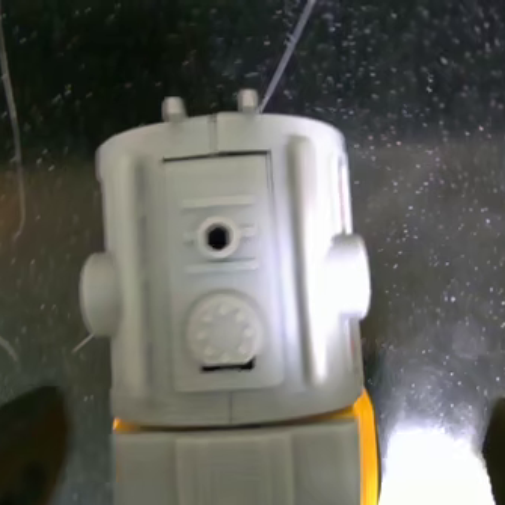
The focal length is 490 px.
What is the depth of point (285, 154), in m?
0.079
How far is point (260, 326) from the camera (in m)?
0.076
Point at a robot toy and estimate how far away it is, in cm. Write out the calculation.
Position in the image: (216, 302)
Edge pixels: (88, 326), (365, 313)
Size in the image = sqrt((365 - 88)**2 + (326 - 313)**2) = 277 px
True size ~ 4.6 cm
Depth = focal length * true size / size in the image = 490 * 4.6 / 277 = 8.1 cm
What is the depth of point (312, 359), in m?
0.077
